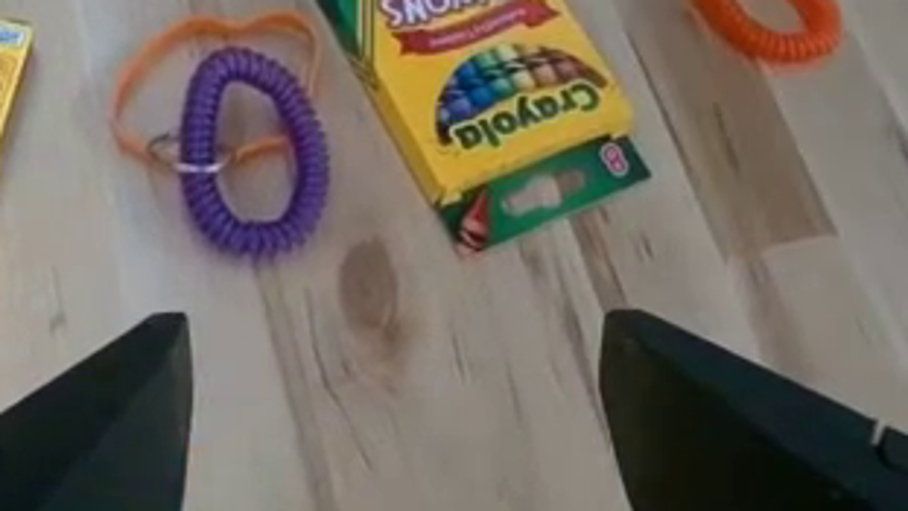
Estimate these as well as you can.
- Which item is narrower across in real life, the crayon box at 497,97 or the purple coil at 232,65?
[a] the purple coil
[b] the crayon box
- [a] the purple coil
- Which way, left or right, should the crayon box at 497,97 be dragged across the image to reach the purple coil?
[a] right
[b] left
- [b] left
